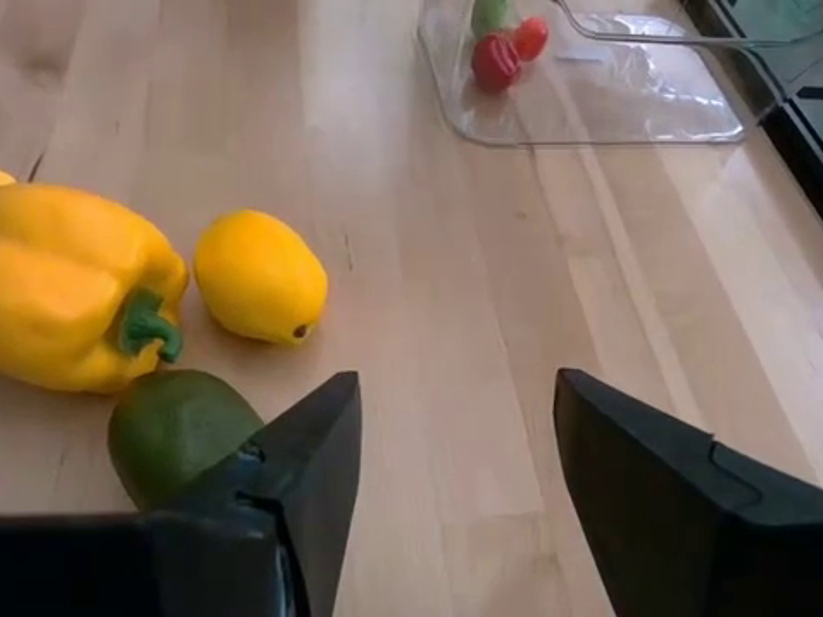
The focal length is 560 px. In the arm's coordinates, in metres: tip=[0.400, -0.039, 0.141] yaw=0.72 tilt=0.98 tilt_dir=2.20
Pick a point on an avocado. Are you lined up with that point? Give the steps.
Avocado: pixel (178, 430)
Where the gripper would land if it went straight down: (377, 559)
Error right in the picture ≈ -0.075 m
Error up in the picture ≈ 0.030 m
Picture right, in the arm's axes = (cos(yaw), sin(yaw)) = (cos(0.72), sin(0.72)) = (0.752, 0.659)
Picture up, in the arm's axes = (-sin(yaw), cos(yaw)) = (-0.659, 0.752)
Move = error right × picture right + error up × picture up = -0.075 × (0.752, 0.659) + 0.030 × (-0.659, 0.752) = (-0.076, -0.027) m
Target = tip + move = (0.400, -0.039) + (-0.076, -0.027) = (0.324, -0.066) m
Distance to move = √((-0.076)² + (-0.027)²) = 0.081 m
Lined up (within 0.02 m)? 0.081 ≥ 0.02, so no
